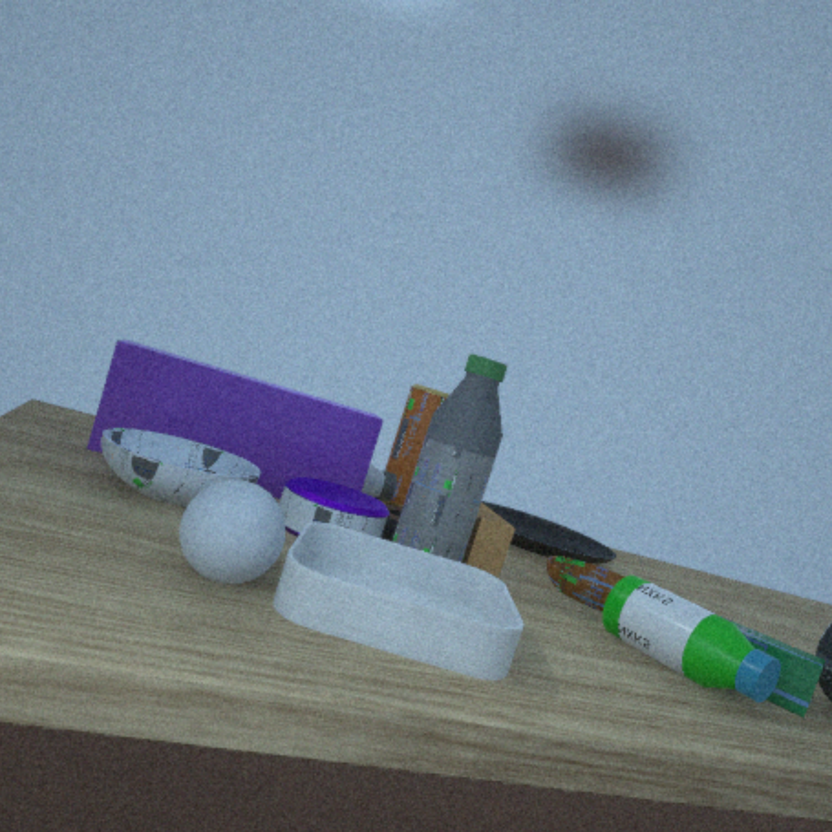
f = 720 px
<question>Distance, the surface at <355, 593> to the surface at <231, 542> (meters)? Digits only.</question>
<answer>0.069</answer>
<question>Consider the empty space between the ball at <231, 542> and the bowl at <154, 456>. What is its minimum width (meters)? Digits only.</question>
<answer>0.077</answer>
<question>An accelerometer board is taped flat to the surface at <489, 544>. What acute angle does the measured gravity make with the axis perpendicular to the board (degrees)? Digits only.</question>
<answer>90</answer>
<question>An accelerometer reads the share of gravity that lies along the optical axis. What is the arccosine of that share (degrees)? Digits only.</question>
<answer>87</answer>
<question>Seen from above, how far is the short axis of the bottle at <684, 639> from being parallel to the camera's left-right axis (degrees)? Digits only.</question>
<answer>38</answer>
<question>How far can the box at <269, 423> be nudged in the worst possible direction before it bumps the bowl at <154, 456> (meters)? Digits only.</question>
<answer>0.027</answer>
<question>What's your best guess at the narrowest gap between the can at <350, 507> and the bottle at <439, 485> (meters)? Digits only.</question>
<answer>0.011</answer>
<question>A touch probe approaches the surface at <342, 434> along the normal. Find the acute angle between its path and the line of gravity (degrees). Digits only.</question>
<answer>90</answer>
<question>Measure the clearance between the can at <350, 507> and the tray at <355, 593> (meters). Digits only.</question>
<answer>0.041</answer>
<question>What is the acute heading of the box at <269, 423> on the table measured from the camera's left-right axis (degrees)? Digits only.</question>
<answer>13</answer>
